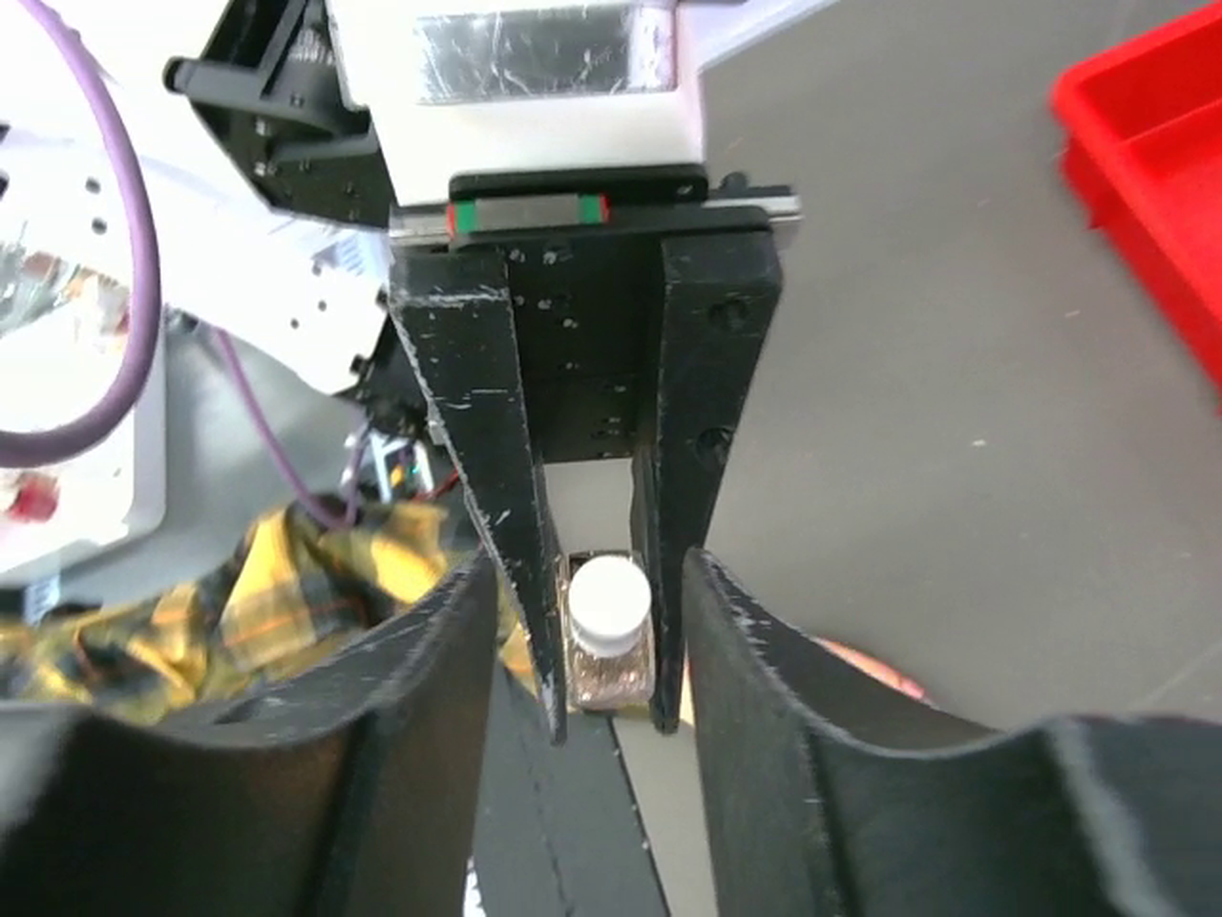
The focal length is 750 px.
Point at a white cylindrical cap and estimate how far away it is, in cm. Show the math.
Location: (608, 591)
Edges: (568, 606), (650, 606)
Apparent size = 650 - 568 = 82 px
True size: about 1.5 cm
Depth = focal length * true size / apparent size = 750 * 1.5 / 82 = 13.7 cm
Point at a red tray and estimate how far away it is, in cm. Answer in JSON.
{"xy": [1138, 109], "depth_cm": 48.0}
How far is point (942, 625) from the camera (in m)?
0.445
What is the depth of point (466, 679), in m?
0.104
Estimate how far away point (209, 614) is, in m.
0.537
